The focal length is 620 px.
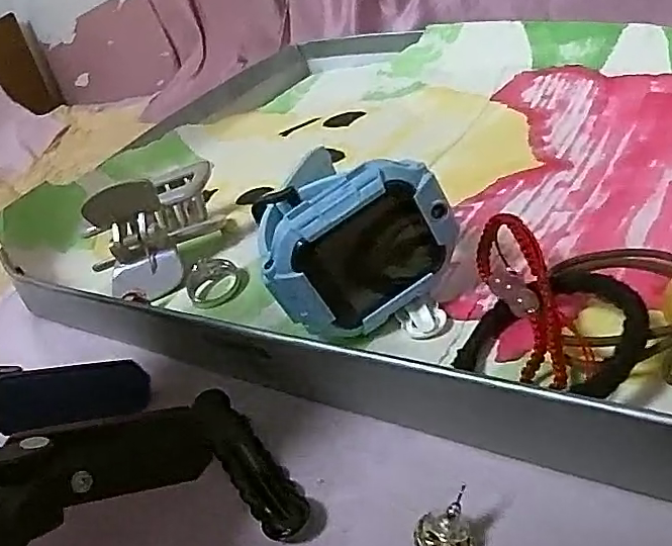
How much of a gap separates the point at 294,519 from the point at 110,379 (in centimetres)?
8.4

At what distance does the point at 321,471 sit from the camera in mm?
152

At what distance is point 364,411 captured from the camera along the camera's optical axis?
0.159m

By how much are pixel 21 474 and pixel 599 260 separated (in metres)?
0.168

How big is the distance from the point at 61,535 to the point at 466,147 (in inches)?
8.89

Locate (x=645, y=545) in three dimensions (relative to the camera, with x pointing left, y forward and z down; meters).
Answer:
(-0.064, 0.110, 0.056)

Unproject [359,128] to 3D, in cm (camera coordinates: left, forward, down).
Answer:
(-1.0, 32.6, -7.7)

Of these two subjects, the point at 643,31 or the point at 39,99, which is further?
the point at 39,99

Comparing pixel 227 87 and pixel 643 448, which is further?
pixel 227 87

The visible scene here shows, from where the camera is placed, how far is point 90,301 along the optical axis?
0.206 metres

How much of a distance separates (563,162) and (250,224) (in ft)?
0.440

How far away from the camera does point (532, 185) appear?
237 millimetres

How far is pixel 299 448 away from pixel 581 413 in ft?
0.262

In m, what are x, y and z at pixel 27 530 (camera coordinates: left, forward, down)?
(0.064, 0.105, 0.045)

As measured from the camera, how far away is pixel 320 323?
180 mm

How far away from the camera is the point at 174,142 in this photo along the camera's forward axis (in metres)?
0.352

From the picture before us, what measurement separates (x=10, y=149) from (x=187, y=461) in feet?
7.358

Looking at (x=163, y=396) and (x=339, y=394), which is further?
(x=163, y=396)

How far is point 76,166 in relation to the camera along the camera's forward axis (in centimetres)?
167.1

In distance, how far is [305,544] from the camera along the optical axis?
13.7 cm

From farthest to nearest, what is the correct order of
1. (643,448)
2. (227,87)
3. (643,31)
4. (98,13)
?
1. (98,13)
2. (227,87)
3. (643,31)
4. (643,448)

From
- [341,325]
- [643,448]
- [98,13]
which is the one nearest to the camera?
[643,448]

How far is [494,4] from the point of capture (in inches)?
33.98
